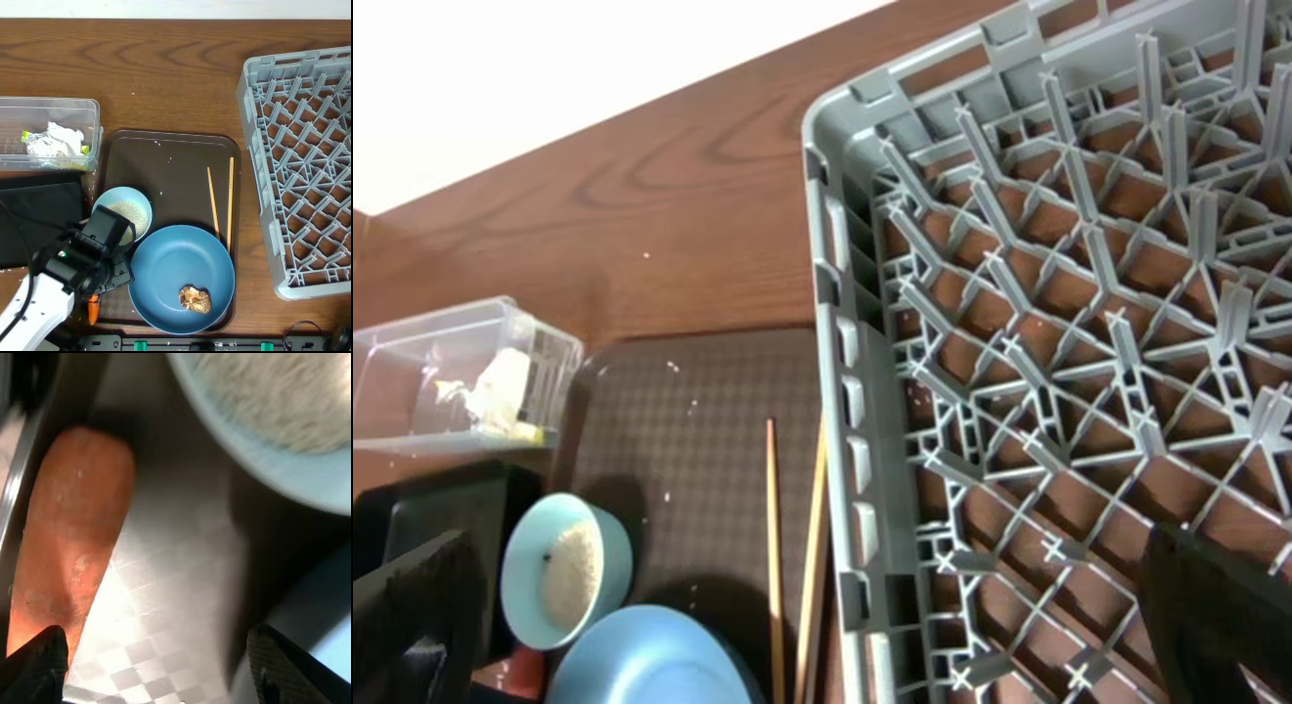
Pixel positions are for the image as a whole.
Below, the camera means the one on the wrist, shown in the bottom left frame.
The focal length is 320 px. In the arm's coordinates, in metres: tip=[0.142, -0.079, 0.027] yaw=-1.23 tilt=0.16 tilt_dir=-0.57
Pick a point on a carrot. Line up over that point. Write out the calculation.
Carrot: at (75, 538)
Where the gripper would land: (145, 579)
Gap right in the picture ≈ -0.022 m
Gap up in the picture ≈ 0.030 m
Picture right, in the arm's axes = (cos(yaw), sin(yaw)) = (cos(-1.23), sin(-1.23)) = (0.334, -0.942)
Picture up, in the arm's axes = (-sin(yaw), cos(yaw)) = (0.942, 0.334)
Move = gap right · picture right + gap up · picture up = -0.022 · (0.334, -0.942) + 0.030 · (0.942, 0.334) = (0.021, 0.031) m
Target = tip + move = (0.142, -0.079) + (0.021, 0.031) = (0.163, -0.048) m
Length of the move = √(0.021² + 0.031²) = 0.037 m
Already lined up (within 0.02 m)? 0.037 ≥ 0.02, so no
